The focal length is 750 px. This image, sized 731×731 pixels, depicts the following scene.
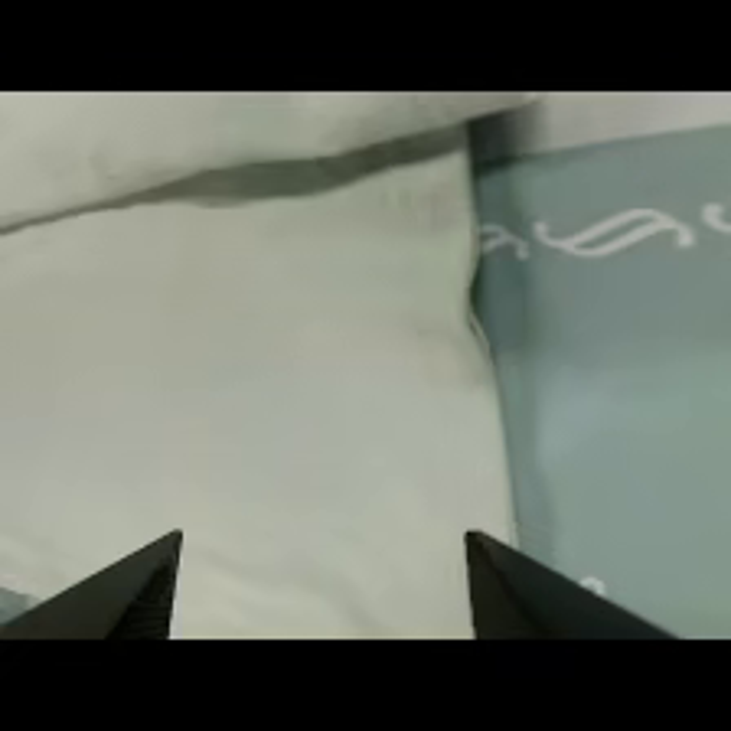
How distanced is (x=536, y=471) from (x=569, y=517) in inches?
0.59

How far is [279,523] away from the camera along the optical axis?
27.7 centimetres

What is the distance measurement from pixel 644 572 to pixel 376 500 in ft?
0.269

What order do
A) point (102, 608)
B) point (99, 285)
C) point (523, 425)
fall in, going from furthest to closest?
point (99, 285) → point (523, 425) → point (102, 608)

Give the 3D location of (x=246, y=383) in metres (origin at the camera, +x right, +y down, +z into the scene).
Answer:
(-0.024, -0.008, 0.255)

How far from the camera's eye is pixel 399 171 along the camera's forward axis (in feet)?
0.618

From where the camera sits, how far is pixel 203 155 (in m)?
0.223

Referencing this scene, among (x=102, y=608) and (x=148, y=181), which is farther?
(x=148, y=181)

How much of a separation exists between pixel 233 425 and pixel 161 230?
72mm

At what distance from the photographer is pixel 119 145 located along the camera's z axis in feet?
0.793

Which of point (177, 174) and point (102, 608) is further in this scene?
point (177, 174)

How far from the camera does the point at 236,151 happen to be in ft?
0.706

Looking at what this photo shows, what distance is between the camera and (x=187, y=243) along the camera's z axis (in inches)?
9.59

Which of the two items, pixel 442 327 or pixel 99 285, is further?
pixel 99 285

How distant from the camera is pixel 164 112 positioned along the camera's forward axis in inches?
8.84

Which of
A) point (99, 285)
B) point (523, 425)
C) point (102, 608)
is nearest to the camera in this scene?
point (102, 608)

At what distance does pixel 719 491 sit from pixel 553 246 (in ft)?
0.224

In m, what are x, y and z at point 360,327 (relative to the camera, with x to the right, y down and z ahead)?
(0.012, -0.023, 0.215)

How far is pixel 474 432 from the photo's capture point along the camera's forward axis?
207 millimetres

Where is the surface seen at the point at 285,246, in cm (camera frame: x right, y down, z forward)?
(-0.9, -4.7, 21.9)

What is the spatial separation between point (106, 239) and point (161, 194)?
38mm

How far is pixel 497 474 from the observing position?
8.19 inches

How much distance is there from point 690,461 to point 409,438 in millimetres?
76
